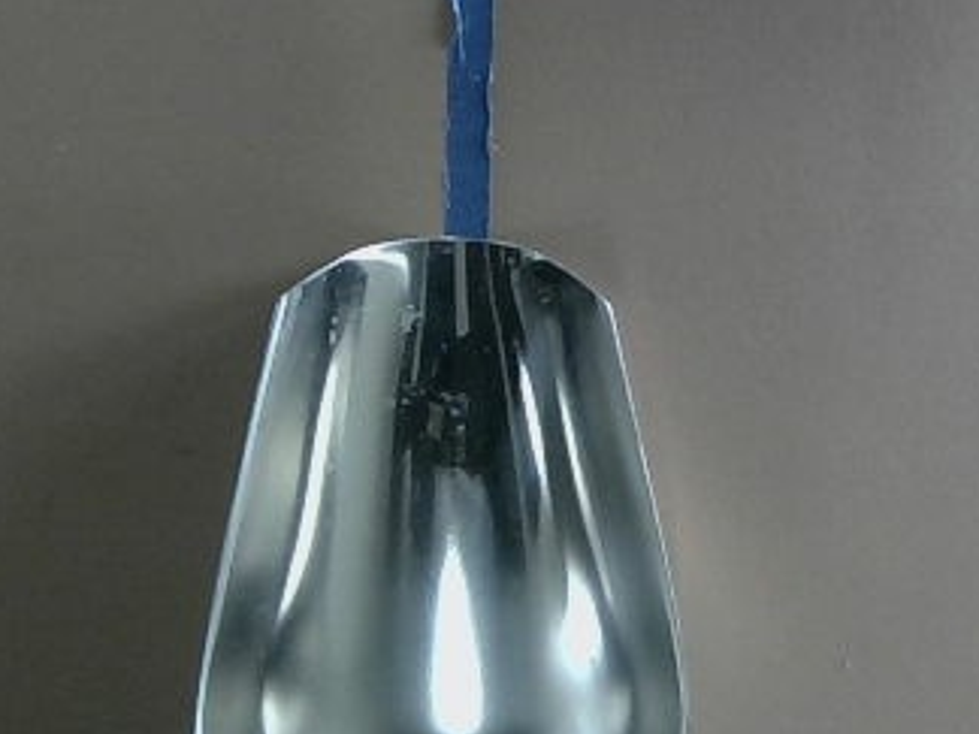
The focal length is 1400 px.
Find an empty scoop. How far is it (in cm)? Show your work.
Position in the image: (445, 605)
Edge pixels: (215, 583), (677, 644)
Apparent span = sqrt((677 - 215)^2 + (644 - 583)^2) = 466 px
Physical span: about 9.6 cm
Distance from the camera = focal length * physical span / apparent span = 1400 * 9.6 / 466 = 28.8 cm
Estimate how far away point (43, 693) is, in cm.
31.6
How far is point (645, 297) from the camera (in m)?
0.316
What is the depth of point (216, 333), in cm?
31.3
